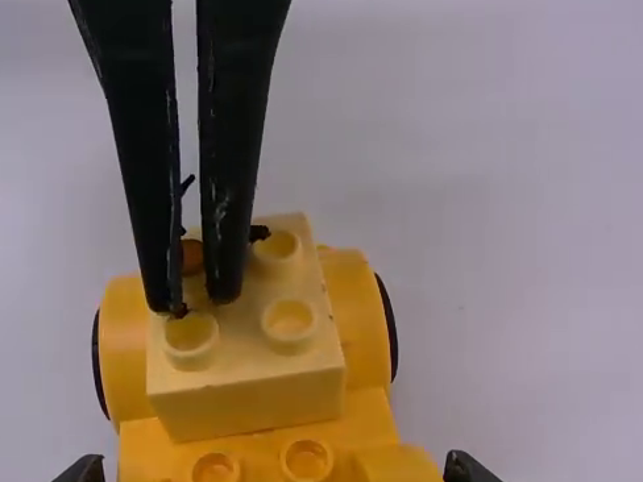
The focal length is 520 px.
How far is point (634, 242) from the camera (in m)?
0.15
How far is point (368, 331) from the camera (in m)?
0.10
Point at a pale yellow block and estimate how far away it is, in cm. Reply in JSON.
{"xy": [248, 401], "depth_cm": 8.6}
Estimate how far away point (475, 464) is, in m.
0.09
